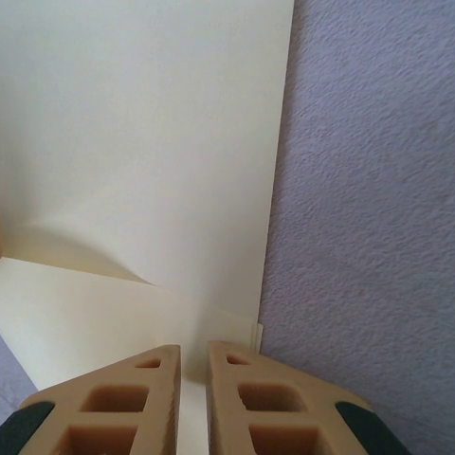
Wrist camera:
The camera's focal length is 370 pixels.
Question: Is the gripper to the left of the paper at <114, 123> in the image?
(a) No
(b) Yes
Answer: (a) No

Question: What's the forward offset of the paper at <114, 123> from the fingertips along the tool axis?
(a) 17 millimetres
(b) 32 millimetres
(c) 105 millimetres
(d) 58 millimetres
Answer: (b) 32 millimetres

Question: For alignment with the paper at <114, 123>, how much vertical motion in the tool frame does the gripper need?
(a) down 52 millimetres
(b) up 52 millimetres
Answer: (b) up 52 millimetres

